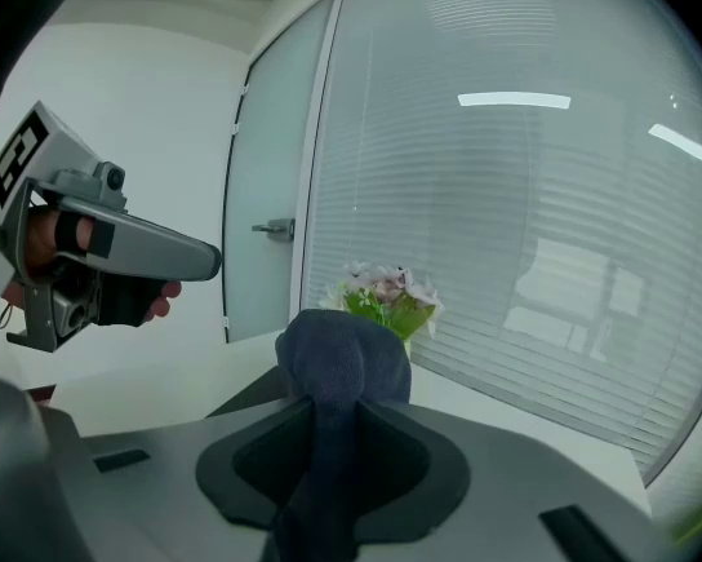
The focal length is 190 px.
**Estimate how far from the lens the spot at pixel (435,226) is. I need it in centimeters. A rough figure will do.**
~37 cm

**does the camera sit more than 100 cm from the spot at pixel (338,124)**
Nope

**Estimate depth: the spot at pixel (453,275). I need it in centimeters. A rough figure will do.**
~35 cm

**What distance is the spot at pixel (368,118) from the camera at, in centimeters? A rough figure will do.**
~43 cm

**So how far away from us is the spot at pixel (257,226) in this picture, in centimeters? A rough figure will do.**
~64 cm

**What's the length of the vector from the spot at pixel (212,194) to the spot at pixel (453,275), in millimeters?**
~1399 mm

